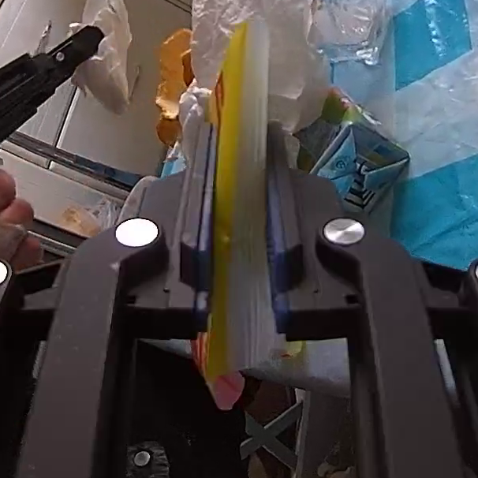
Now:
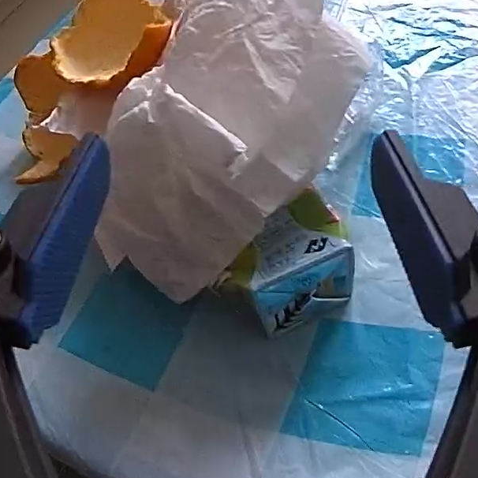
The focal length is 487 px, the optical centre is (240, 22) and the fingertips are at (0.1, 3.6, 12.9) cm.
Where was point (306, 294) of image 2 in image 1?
[358, 172]
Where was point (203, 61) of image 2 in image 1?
[209, 57]
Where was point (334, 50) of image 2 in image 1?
out of view
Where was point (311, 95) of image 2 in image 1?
[280, 37]
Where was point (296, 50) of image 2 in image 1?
[254, 13]
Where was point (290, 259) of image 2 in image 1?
[328, 152]
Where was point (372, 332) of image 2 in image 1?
[430, 179]
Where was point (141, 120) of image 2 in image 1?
[196, 116]
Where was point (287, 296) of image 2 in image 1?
[348, 179]
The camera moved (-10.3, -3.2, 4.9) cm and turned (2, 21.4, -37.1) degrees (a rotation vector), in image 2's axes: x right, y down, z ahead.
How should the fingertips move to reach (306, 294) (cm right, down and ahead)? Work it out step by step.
Match in image 1: (358, 172)
Lens distortion: significant, but it mostly cancels in the depth
Without the rotation = (358, 172) rotated by (-2, -21.4, 37.1) degrees = (63, 176)
Parallax in x = 63 - 306 = -243 px
Pixels from centre = 63 - 240 = -177 px
Depth = (focal length * move right - pixels from centre * move ahead) / parallax = (487 * (-10.3) - (-177) * 4.9) / (-243) = (-5016.1 - (-867.3)) / (-243) = -4148.8 / (-243) = 17.1 cm
Right of the camera ~ 2.6 cm
Down from the camera ~ 10.9 cm
From the fingertips = (right, down, depth) - fingertips = (2.6, 10.9, 17.1) - (0.1, 3.6, 12.9) = (2.5, 7.3, 4.2) cm
Between the fingers? no
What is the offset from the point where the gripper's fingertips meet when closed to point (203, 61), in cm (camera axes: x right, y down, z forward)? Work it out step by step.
Match in image 1: (209, 57)
Lens distortion: small
Without the rotation = (209, 57) rotated by (-2, -21.4, 37.1) degrees = (3, -13)
Parallax in x = 3 - 203 = -200 px
Pixels from centre = 3 - 240 = -237 px
Depth = (focal length * move right - pixels from centre * move ahead) / parallax = (487 * (-10.3) - (-237) * 4.9) / (-200) = (-5016.1 - (-1161.3)) / (-200) = -3854.8 / (-200) = 19.3 cm
Right of the camera = (x - centre x) * depth / focal length = (203 - 240) * 19.3 / 487 = -1.5 cm
Down from the camera = (y - centre y) * depth / focal length = (61 - 22) * 19.3 / 487 = 1.5 cm
From the fingertips = (right, down, depth) - fingertips = (-1.5, 1.5, 19.3) - (0.1, 3.6, 12.9) = (-1.6, -2.1, 6.4) cm
Between the fingers? no
